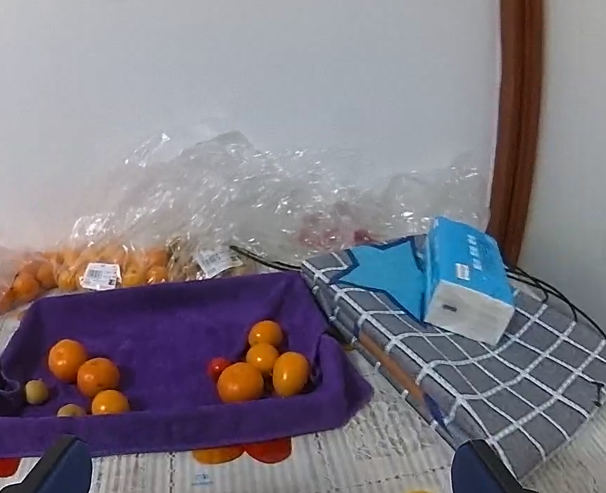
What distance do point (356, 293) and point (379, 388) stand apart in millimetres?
102

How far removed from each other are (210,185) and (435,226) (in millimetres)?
306

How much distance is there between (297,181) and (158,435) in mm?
408

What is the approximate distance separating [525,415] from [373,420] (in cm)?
13.4

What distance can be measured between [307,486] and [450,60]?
2.044 feet

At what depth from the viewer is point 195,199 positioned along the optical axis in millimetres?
590

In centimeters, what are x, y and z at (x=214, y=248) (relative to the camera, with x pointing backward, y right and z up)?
(-55.1, -11.4, -0.2)

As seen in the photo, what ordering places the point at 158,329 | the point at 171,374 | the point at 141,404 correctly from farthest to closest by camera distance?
the point at 158,329
the point at 171,374
the point at 141,404

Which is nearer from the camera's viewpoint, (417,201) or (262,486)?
(262,486)

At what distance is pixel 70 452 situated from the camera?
87mm

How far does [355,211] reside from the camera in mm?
619

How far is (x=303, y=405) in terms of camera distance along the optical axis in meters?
0.323

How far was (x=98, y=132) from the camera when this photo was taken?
55.9cm

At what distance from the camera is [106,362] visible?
0.364 meters

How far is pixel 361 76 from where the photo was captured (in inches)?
23.84

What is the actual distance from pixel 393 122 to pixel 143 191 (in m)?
0.385

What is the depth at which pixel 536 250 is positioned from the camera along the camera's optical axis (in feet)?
2.180

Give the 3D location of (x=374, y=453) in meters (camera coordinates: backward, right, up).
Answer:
(-0.312, 0.060, -0.161)

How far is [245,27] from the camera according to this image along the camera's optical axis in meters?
0.548

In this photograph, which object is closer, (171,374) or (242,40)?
(171,374)

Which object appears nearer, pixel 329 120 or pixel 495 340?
pixel 495 340

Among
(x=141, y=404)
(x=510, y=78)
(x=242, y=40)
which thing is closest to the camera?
(x=141, y=404)

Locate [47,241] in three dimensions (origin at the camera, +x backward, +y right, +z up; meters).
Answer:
(-0.588, -0.392, 0.020)
